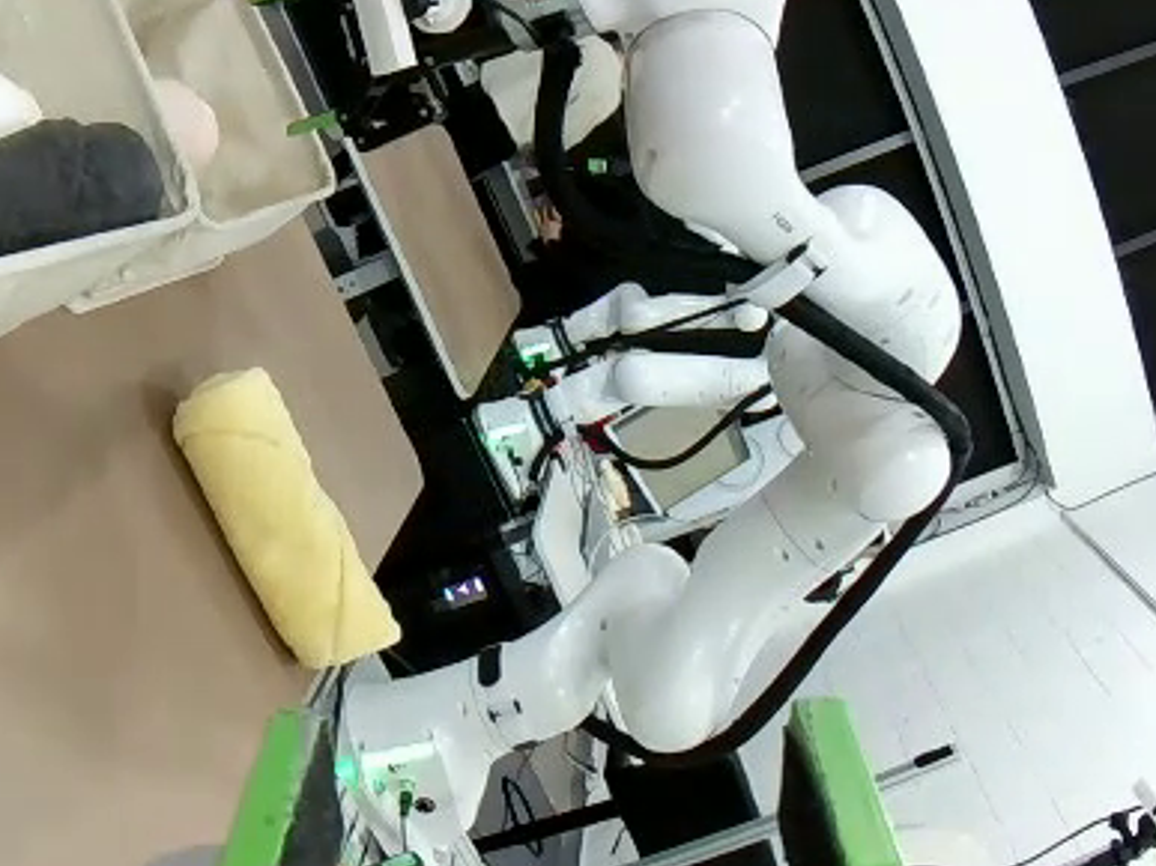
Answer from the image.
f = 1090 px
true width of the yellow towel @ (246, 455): 7.2 cm
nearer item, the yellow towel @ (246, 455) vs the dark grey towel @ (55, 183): the dark grey towel
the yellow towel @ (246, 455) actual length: 21.4 cm
